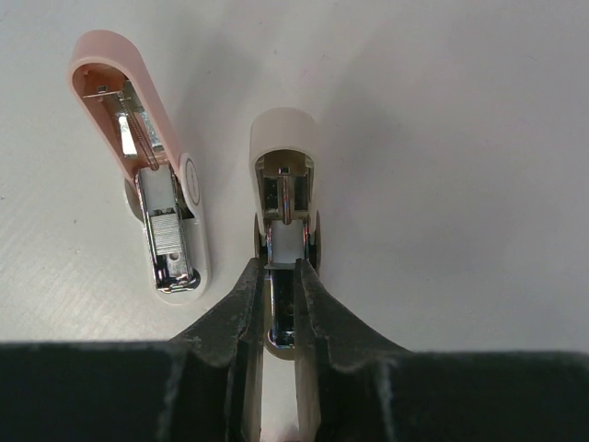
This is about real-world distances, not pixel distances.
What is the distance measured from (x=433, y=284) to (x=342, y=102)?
0.095 metres

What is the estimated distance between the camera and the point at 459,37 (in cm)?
18.8

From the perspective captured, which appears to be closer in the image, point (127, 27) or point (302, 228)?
point (302, 228)

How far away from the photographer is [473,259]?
0.604 ft

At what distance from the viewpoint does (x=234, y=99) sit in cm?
18.7

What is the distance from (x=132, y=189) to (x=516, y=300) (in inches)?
7.04

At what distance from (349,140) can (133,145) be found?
0.311 feet

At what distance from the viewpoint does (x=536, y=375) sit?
0.108ft

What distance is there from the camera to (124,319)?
0.182 meters

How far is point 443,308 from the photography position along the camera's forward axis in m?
0.183

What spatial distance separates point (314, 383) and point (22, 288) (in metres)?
0.176

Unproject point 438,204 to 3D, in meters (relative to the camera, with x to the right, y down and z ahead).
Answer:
(0.067, -0.007, 0.185)

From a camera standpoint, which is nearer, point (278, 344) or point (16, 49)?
point (278, 344)

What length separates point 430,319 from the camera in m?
0.183

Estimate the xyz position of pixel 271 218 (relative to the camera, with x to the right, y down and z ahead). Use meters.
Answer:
(-0.009, -0.001, 0.156)

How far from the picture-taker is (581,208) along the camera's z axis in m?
0.185

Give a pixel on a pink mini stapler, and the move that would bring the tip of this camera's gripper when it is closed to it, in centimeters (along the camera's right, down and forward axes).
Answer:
(154, 174), offset (-5.4, -3.7, 1.6)

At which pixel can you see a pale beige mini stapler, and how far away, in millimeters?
(284, 167), 128 millimeters
